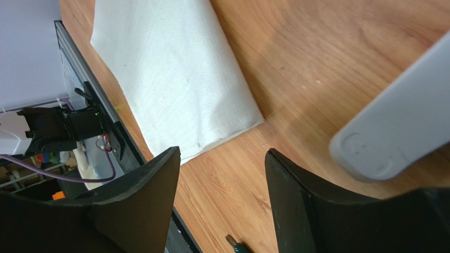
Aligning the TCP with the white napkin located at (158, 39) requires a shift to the left.
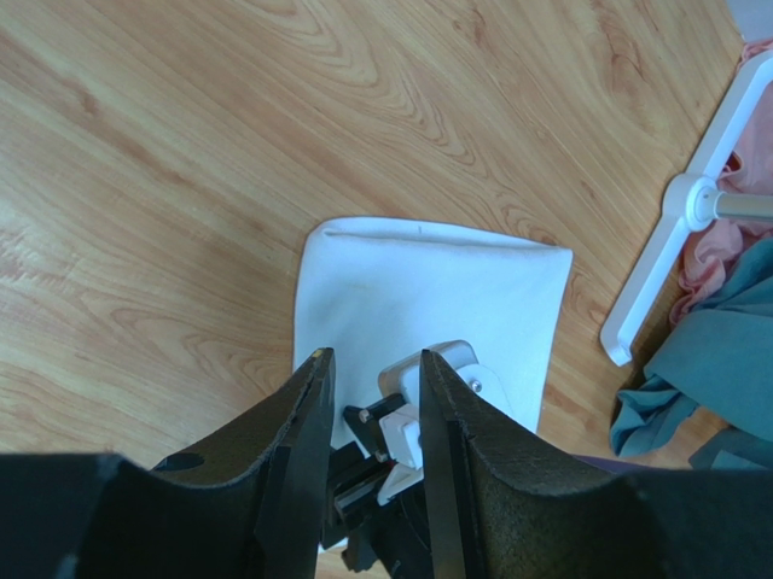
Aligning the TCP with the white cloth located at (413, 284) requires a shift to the right.
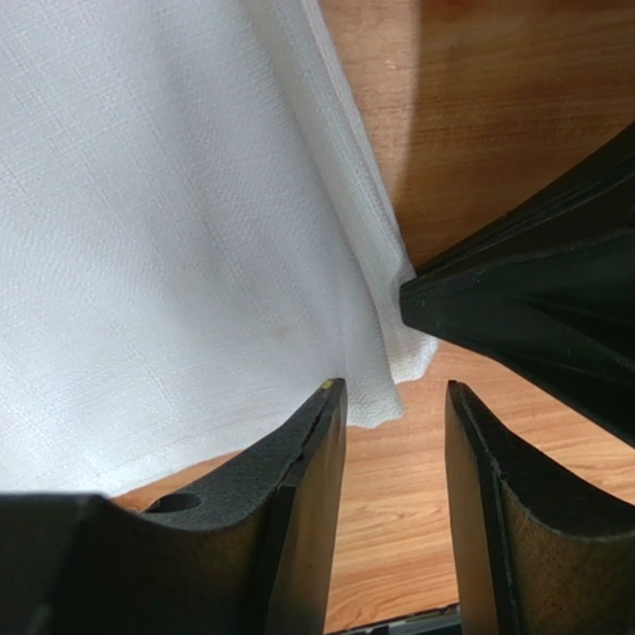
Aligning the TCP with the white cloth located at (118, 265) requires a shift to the left.
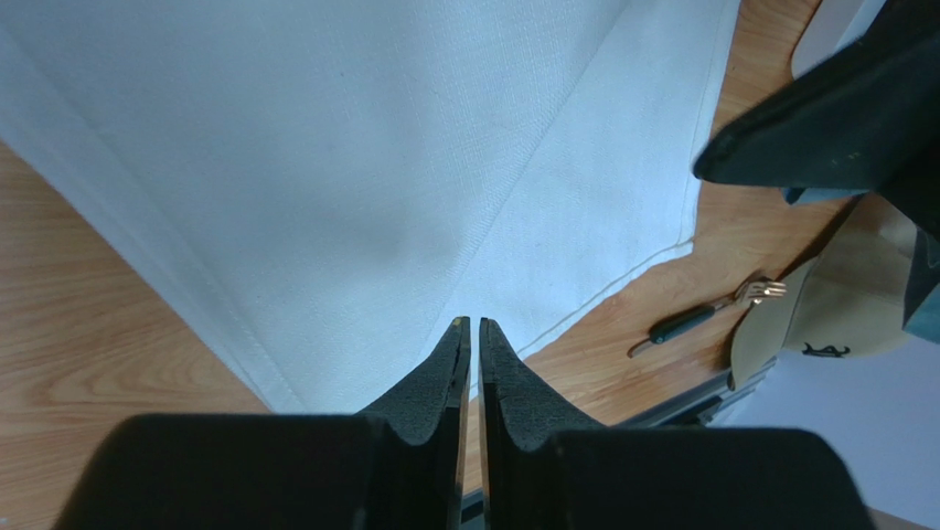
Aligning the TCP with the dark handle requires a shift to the right.
